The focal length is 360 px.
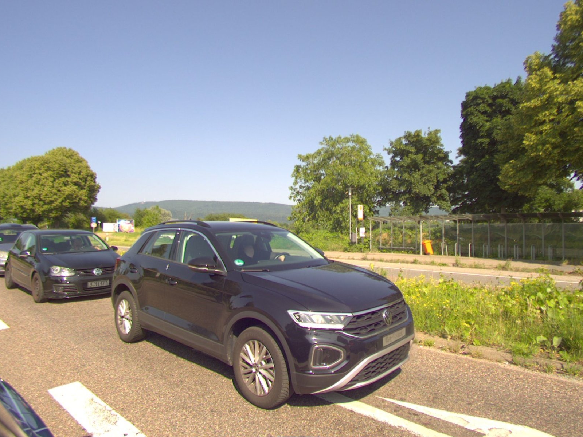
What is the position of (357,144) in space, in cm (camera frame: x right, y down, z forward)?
(604, -659, 3304)

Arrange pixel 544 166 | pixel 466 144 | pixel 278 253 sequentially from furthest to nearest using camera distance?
1. pixel 466 144
2. pixel 544 166
3. pixel 278 253

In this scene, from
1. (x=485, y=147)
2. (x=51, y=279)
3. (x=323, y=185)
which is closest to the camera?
(x=51, y=279)

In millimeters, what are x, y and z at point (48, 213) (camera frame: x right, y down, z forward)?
(-43015, -835, 65499)

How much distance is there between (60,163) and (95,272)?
72105 mm

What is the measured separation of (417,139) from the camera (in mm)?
30473

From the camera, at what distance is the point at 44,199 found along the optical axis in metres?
64.2

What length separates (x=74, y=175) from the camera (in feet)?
227

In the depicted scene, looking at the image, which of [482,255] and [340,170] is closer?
[482,255]

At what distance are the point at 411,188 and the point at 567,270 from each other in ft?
55.3

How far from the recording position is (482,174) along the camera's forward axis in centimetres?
2711

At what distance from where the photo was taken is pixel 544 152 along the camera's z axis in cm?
1699

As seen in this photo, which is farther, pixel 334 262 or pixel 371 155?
pixel 371 155

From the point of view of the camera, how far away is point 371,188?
3552cm

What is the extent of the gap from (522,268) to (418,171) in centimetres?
1680

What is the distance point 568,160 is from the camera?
711 inches

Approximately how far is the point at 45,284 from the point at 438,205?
29098 millimetres

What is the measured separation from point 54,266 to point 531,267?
59.7 feet

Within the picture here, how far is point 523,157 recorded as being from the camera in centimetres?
2046

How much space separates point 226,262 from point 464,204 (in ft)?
110

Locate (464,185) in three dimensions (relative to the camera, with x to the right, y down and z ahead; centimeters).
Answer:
(1465, -269, 3034)

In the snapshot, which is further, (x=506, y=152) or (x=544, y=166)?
(x=506, y=152)

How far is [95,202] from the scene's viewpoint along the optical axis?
73.3 m
